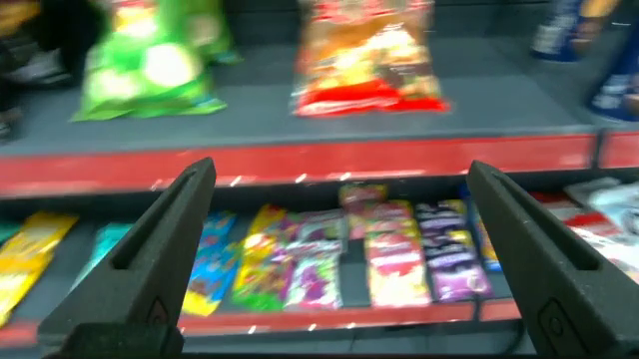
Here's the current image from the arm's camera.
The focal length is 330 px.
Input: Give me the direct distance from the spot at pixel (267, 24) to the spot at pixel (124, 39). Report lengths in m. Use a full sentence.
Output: Going straight from the spot at pixel (267, 24) to the spot at pixel (124, 39) covers 0.250 m.
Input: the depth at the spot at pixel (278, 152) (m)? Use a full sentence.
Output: In this image, the depth of the spot at pixel (278, 152) is roughly 0.355 m.
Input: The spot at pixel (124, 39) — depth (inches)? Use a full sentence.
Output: The spot at pixel (124, 39) appears at a camera distance of 14.2 in.
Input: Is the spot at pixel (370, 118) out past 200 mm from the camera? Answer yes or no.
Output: yes
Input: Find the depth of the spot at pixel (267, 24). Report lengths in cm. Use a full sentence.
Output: The spot at pixel (267, 24) has a depth from the camera of 54.6 cm.
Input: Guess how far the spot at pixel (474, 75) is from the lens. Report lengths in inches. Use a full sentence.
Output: The z-distance from the camera to the spot at pixel (474, 75) is 18.6 in.
